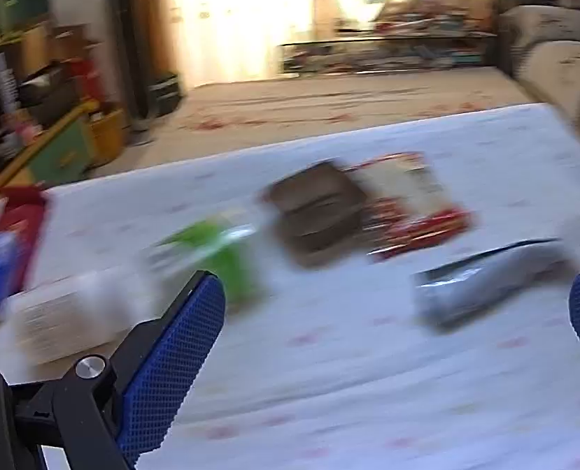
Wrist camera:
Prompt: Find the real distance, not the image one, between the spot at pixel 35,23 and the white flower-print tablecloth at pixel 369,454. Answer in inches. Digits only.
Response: 87.7

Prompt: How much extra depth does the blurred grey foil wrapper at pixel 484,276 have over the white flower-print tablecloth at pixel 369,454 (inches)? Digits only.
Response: 1.9

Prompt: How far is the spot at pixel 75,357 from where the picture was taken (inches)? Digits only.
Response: 9.7

